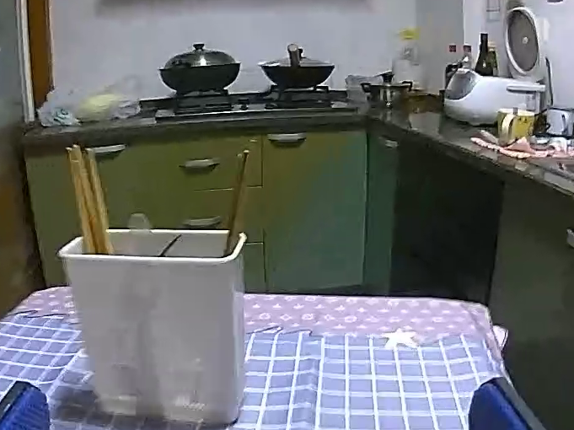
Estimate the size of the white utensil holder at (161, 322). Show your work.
True size ≈ 16.6 cm
Opposite edges: (149, 416), (152, 229)
Size in pixels = sqrt((152 - 149)^2 + (416 - 229)^2) = 187 px
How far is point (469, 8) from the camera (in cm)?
183.7
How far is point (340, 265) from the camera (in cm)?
207.8
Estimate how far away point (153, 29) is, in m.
2.137
